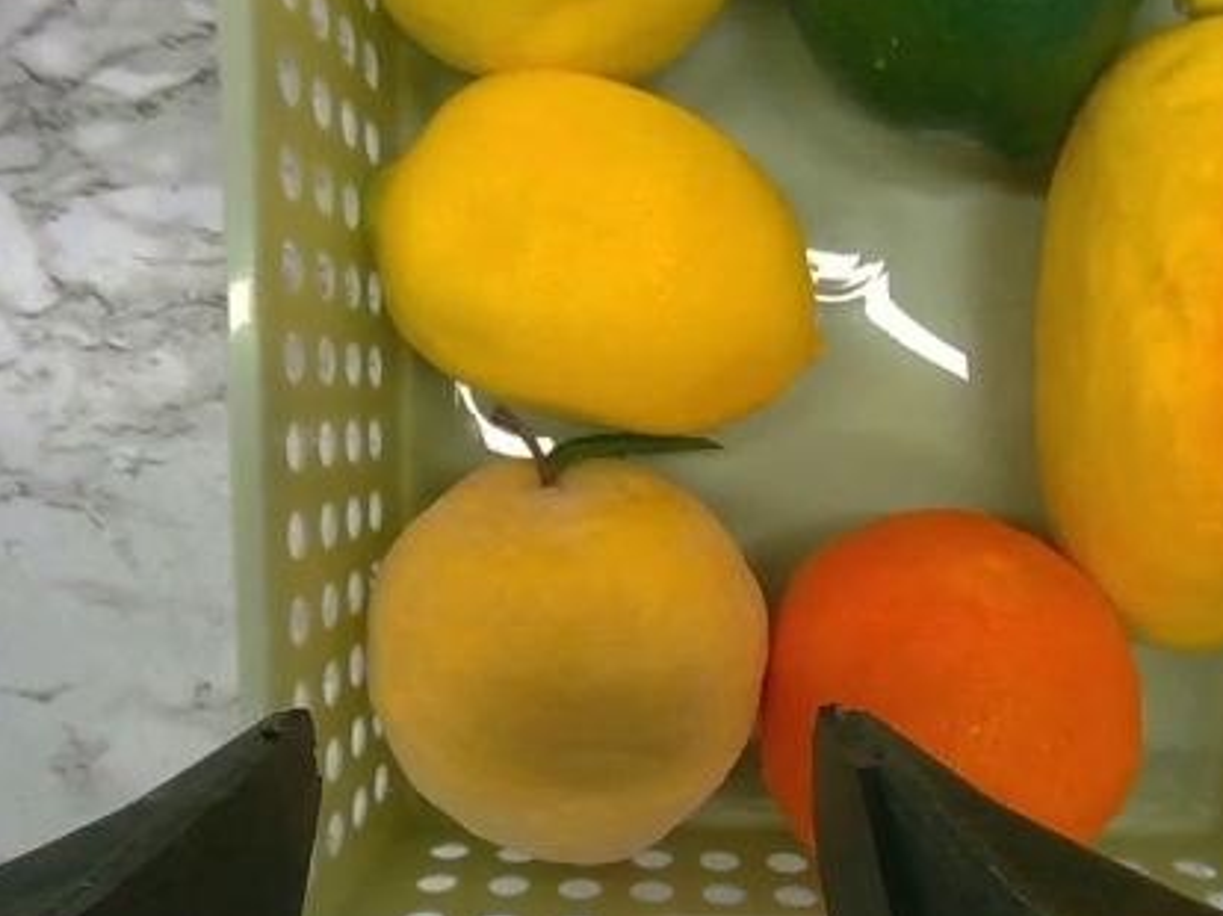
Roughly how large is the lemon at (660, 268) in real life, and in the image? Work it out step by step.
True size ≈ 8.1 cm
Edges: (380, 194), (815, 309)
Apparent size = √((815 - 380)² + (309 - 194)²) = 450 px
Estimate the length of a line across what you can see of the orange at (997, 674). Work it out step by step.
True size ≈ 6.7 cm
Edges: (765, 677), (1134, 673)
Apparent size = √((1134 - 765)² + (677 - 673)²) = 369 px
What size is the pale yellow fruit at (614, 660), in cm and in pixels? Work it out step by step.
True size ≈ 7.1 cm
Edges: (370, 660), (763, 660)
Apparent size = 763 - 370 = 393 px
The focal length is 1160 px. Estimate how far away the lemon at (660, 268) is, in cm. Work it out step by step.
Distance = focal length × true size / apparent size = 1160 × 8.1 / 450 = 20.9 cm
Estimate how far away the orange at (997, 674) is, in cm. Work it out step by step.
Distance = focal length × true size / apparent size = 1160 × 6.7 / 369 = 21.1 cm
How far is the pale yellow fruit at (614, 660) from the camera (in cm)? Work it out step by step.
Distance = focal length × true size / apparent size = 1160 × 7.1 / 393 = 21.0 cm
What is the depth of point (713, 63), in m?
0.25
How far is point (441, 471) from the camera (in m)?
0.26
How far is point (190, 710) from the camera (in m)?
0.28
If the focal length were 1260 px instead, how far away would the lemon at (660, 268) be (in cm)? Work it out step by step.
Distance = focal length × true size / apparent size = 1260 × 8.1 / 450 = 22.7 cm
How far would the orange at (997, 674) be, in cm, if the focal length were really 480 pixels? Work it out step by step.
Distance = focal length × true size / apparent size = 480 × 6.7 / 369 = 8.7 cm
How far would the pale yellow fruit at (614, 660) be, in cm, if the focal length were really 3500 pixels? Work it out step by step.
Distance = focal length × true size / apparent size = 3500 × 7.1 / 393 = 63.2 cm
